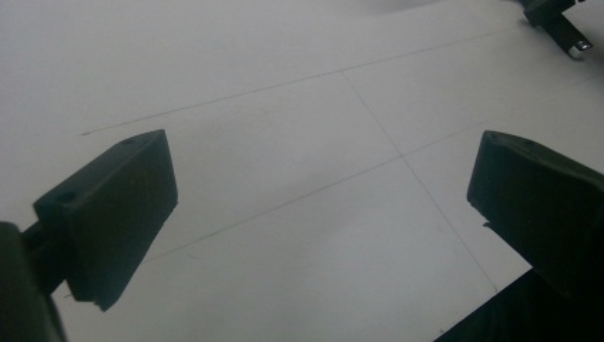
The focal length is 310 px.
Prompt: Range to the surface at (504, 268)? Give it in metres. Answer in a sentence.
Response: The estimated depth of the surface at (504, 268) from the camera is 0.205 metres.

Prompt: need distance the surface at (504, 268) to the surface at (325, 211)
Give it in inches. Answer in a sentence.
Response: The real-world distance between the surface at (504, 268) and the surface at (325, 211) is approximately 5.0 inches.

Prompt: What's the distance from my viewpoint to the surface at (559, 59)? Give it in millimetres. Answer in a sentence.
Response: From where the picture was taken, the surface at (559, 59) is about 343 millimetres away.

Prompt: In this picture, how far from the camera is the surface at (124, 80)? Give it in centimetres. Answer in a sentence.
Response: The range from the camera to the surface at (124, 80) is 21.9 centimetres.

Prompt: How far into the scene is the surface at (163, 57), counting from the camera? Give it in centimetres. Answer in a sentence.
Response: Relative to the camera, the surface at (163, 57) sits at a depth of 23.6 centimetres.

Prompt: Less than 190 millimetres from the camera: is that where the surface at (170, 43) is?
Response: No

